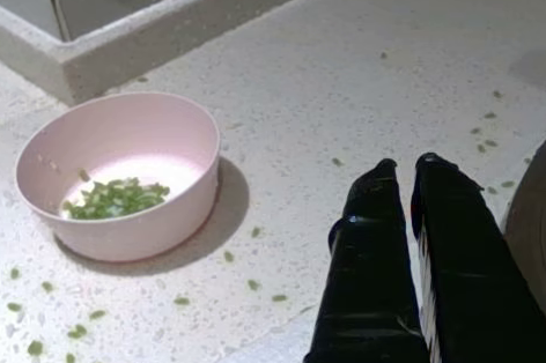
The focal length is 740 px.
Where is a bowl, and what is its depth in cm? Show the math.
Position in the image: (137, 134)
Endpoints: (16, 177), (216, 177)
Apparent size = 216 - 16 = 200 px
True size ~ 12.1 cm
Depth = focal length * true size / apparent size = 740 * 12.1 / 200 = 44.8 cm
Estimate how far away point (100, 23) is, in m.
0.540
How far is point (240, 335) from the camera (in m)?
0.388
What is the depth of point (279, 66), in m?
0.580
